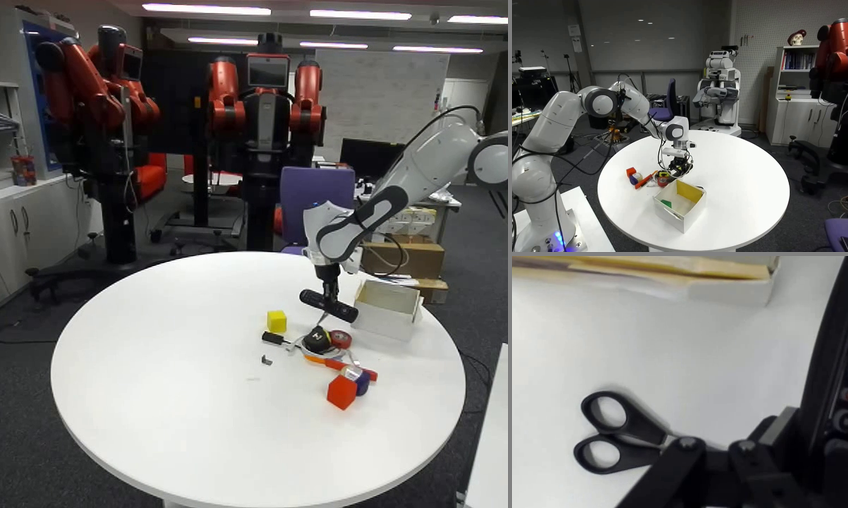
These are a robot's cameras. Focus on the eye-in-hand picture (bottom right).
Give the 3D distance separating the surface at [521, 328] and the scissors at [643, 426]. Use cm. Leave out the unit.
9.8
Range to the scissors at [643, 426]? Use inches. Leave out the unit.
9.4
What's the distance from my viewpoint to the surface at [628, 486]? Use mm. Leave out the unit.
248
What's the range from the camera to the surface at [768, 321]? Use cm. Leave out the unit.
22.0
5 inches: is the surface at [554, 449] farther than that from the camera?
Yep.
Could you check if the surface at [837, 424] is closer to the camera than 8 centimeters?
Nope.
